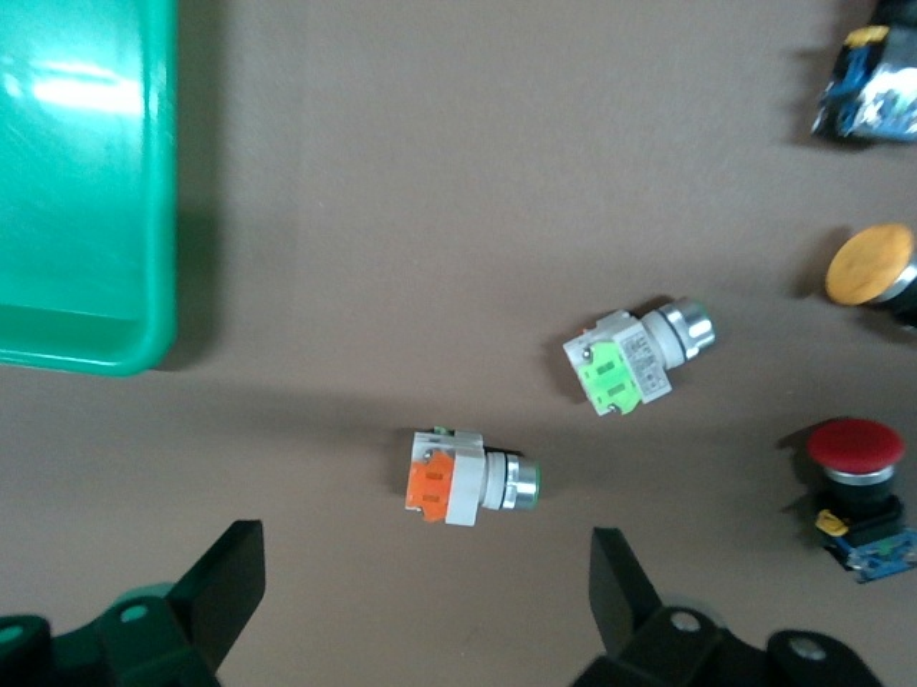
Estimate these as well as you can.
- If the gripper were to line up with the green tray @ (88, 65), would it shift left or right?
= left
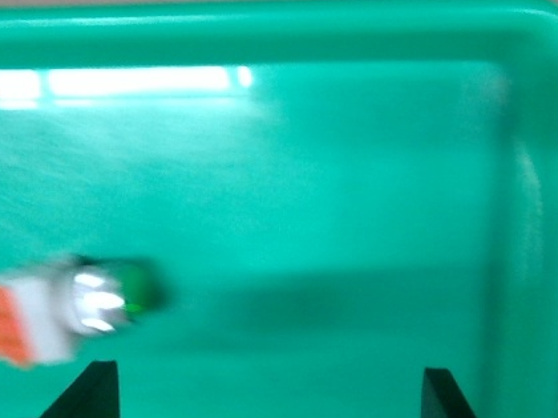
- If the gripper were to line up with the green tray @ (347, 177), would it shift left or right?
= right
